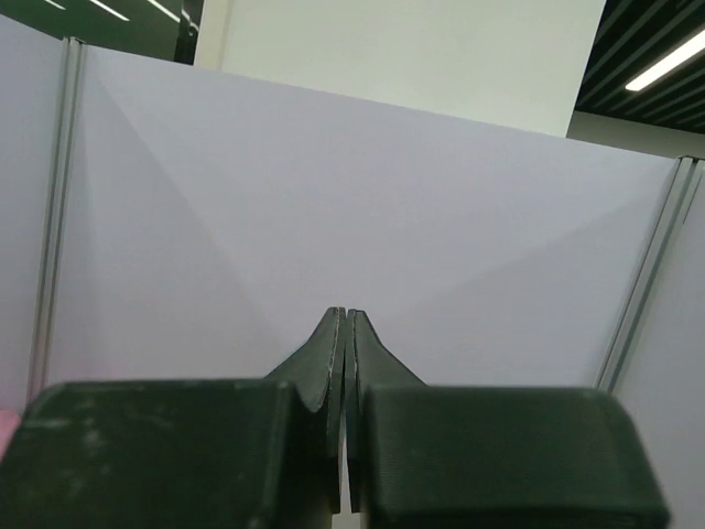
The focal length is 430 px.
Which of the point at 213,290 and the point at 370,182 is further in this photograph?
the point at 213,290

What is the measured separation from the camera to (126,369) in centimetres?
100.5

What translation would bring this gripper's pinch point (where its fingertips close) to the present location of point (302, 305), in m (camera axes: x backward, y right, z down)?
(-0.733, -0.103, 0.067)

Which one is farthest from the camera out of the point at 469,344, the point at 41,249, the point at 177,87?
the point at 41,249

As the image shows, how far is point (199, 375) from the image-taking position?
3.146 feet

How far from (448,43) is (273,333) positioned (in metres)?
0.717

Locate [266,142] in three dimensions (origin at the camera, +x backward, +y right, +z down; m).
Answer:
(-0.860, -0.176, -0.242)

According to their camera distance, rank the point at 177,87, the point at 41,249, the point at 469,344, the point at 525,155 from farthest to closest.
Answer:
1. the point at 41,249
2. the point at 177,87
3. the point at 469,344
4. the point at 525,155

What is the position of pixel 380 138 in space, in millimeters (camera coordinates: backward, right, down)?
(-803, 49, -234)

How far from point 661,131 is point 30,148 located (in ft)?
10.879

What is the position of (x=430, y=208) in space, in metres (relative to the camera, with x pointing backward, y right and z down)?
(-0.797, 0.140, -0.102)

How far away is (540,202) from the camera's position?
74.9 centimetres

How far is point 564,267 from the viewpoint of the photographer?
2.473ft

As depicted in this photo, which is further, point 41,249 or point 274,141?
point 41,249

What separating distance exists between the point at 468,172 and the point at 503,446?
78.7 centimetres

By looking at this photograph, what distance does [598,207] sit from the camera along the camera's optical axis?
728 millimetres

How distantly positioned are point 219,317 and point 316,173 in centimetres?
37.5

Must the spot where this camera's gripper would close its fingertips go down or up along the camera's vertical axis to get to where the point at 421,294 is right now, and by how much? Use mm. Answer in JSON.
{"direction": "down", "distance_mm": 40}

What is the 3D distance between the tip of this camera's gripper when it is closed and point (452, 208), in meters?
0.674

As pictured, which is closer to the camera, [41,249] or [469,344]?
[469,344]

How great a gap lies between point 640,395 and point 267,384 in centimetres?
80.9

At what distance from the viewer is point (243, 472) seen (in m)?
0.030

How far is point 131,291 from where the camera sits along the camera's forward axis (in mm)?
975

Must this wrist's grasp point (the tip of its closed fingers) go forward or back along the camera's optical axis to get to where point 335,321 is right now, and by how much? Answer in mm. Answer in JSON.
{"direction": "back", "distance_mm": 23}

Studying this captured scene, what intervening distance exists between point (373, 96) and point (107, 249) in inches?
27.31

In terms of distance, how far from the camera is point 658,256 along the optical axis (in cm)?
71.0

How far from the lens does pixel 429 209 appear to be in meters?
0.798
